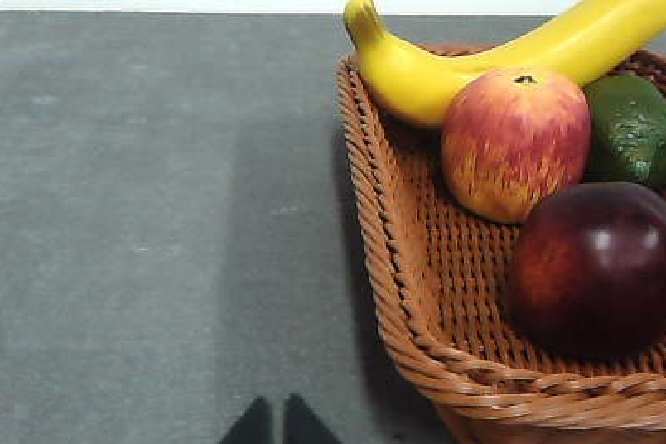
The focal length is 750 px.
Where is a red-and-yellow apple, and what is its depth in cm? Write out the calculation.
Pixel: (516, 141)
Edge pixels: (516, 70), (516, 222)
Apparent size = 222 − 70 = 152 px
Actual size ≈ 7.2 cm
Depth = focal length × actual size ÷ apparent size = 750 × 7.2 ÷ 152 = 35.5 cm
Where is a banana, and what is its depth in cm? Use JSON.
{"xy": [534, 47], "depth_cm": 40.3}
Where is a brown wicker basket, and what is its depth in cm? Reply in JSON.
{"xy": [398, 254], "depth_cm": 25.9}
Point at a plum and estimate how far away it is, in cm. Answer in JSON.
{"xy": [600, 267], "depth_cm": 26.8}
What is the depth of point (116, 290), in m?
0.339
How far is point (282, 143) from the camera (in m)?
0.472
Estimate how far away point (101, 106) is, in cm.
51.5
